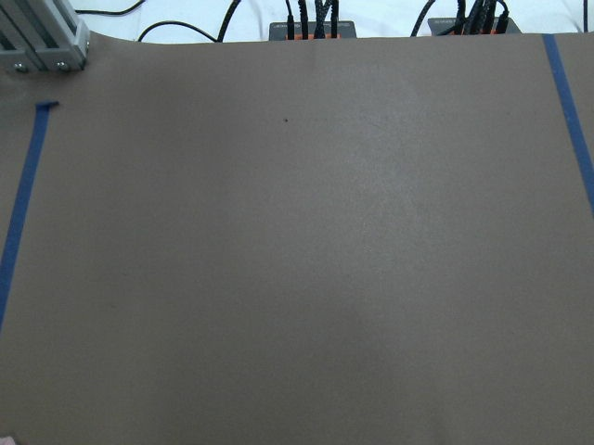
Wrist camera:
Prompt: how far is pixel x=413, y=304 from pixel x=230, y=161 in real life
Options: 3.4 centimeters | 35.0 centimeters | 16.0 centimeters | 7.3 centimeters
Response: 16.0 centimeters

Prompt: Pixel x=443, y=193 is how far from the camera?
Options: 16.1 centimeters | 8.6 centimeters | 30.1 centimeters | 4.6 centimeters
Response: 30.1 centimeters

Prompt: Where along the depth axis is pixel x=453, y=136, counting from the camera?
Options: 7.0 centimeters | 3.3 centimeters | 31.9 centimeters | 14.9 centimeters
Response: 31.9 centimeters

Prompt: Determine whether pixel x=522, y=151 or pixel x=369, y=310 is closer to the camera.
Options: pixel x=522, y=151 | pixel x=369, y=310
Response: pixel x=369, y=310

